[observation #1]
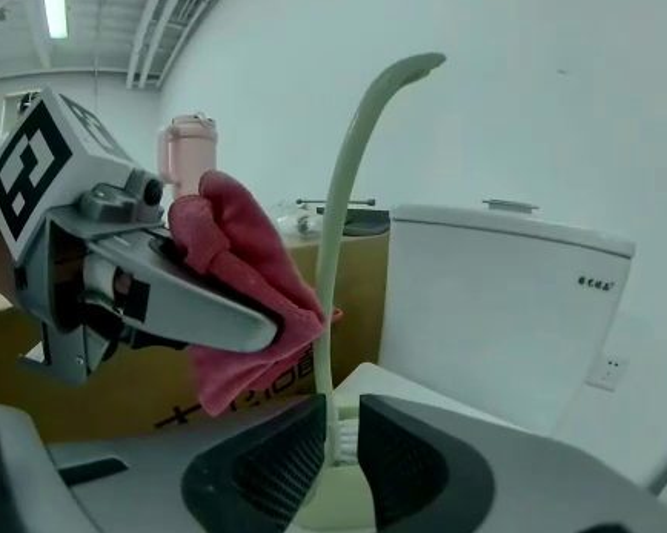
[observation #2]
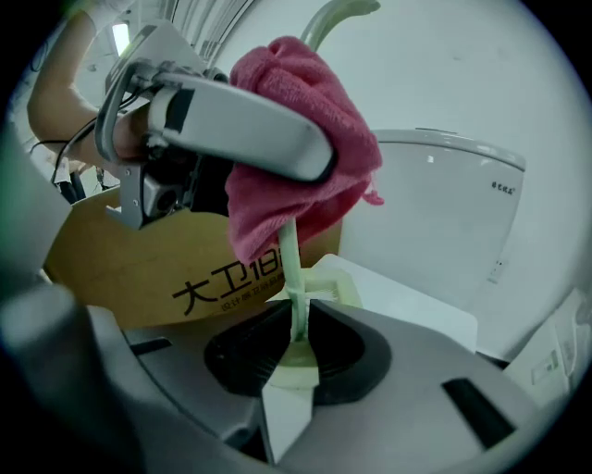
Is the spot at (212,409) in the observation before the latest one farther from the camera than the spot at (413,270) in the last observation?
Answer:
no
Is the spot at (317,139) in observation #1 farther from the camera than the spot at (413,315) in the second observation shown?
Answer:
yes
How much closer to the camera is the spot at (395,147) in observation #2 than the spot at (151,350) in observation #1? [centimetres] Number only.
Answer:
4.0
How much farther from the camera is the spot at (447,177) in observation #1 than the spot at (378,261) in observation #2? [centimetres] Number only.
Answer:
20.4
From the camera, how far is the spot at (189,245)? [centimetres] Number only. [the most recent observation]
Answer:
23.0
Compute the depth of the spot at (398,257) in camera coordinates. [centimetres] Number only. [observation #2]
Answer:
26.7
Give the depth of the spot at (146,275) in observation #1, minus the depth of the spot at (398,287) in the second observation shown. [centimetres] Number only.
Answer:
-16.5
